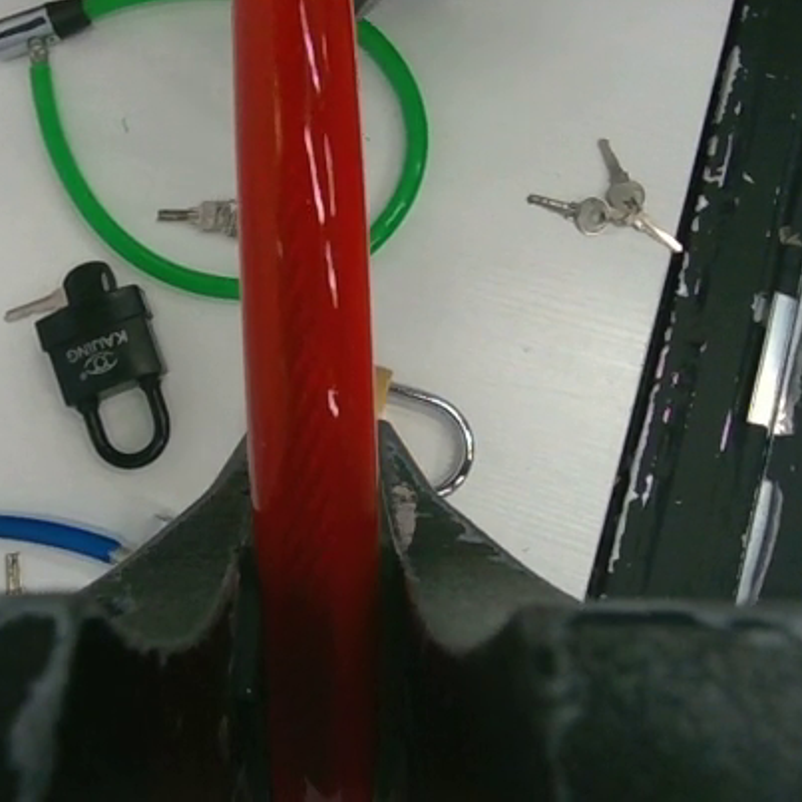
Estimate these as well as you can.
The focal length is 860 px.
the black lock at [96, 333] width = 5.2 cm
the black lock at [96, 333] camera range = 43.2 cm
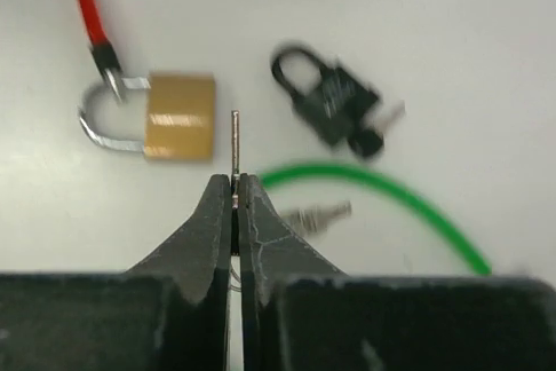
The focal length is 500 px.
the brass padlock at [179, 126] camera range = 36.4 cm
